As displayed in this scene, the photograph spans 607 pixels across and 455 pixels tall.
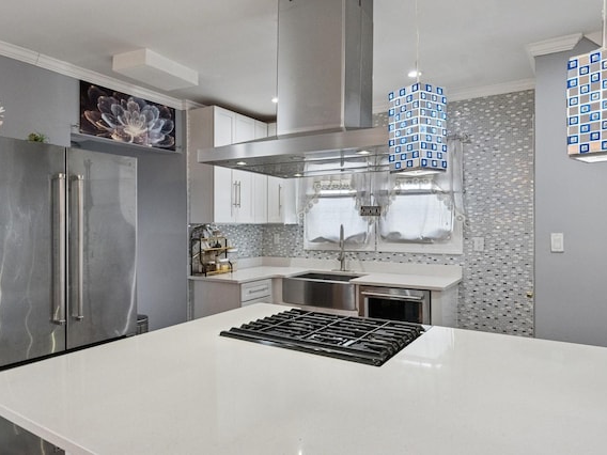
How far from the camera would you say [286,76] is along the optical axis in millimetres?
2163

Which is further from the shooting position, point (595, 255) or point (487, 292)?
point (487, 292)

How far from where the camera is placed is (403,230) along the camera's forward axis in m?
3.97

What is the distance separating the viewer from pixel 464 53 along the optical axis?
9.59 ft

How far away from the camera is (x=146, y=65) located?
2.85m

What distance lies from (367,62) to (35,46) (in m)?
2.12

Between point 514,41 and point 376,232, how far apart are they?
6.54 feet

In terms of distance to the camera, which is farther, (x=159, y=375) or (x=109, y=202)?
(x=109, y=202)

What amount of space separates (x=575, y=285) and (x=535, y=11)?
1566mm

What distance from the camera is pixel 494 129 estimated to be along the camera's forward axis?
358 cm

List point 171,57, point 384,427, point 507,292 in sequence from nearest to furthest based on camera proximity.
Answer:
1. point 384,427
2. point 171,57
3. point 507,292

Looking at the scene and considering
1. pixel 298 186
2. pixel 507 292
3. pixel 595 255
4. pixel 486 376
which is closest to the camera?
pixel 486 376

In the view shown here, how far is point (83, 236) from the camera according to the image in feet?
8.40

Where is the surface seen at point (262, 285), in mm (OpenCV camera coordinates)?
(-377, 533, 4000)

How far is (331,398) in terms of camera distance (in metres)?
1.21

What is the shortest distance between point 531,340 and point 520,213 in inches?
76.5

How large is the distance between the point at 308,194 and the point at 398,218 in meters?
1.02

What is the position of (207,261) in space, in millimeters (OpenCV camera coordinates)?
(-905, 318, 4133)

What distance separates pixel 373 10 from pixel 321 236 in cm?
250

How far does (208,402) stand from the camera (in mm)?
1194

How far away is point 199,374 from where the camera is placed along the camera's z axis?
4.64ft

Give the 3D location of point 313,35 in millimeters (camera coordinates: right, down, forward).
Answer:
(49, -922, 2097)

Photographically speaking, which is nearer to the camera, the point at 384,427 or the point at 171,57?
the point at 384,427
